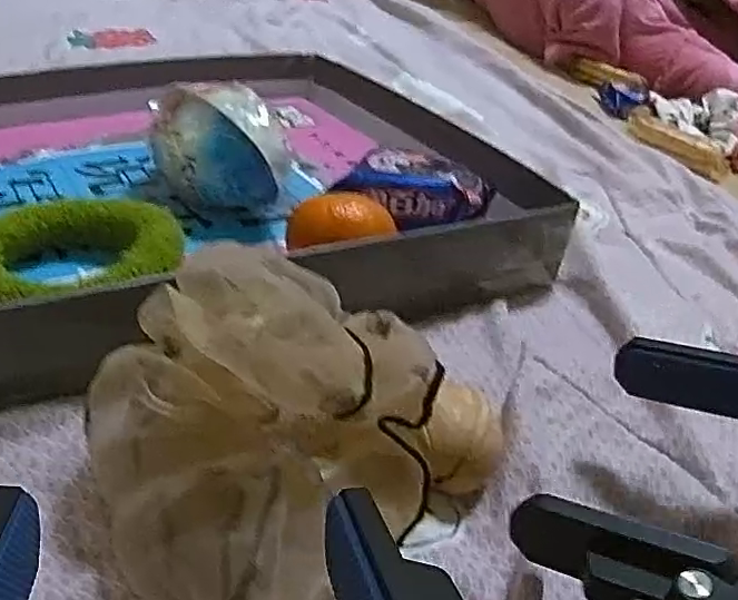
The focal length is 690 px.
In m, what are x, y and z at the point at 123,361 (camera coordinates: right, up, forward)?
(-0.054, -0.014, 0.144)

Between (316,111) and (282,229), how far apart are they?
0.510 feet

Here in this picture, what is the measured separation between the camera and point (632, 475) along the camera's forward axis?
214 millimetres

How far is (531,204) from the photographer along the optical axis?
30.8 centimetres

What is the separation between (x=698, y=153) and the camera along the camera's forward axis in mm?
515

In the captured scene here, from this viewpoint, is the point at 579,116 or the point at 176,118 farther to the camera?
the point at 579,116

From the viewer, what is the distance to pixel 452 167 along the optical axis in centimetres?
29.4

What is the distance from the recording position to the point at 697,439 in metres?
0.234

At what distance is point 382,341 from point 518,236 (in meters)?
0.119

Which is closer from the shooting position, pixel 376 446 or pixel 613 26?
pixel 376 446

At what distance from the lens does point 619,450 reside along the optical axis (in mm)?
223

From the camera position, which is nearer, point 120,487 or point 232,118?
point 120,487

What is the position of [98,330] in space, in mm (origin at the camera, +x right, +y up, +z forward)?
(-73, -8, 176)

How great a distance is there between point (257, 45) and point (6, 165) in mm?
300

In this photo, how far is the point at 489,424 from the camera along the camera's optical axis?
192 millimetres

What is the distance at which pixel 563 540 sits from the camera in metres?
0.145

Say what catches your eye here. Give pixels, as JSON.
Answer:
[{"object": "green ring", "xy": [69, 251]}]

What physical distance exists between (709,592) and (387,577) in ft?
0.235
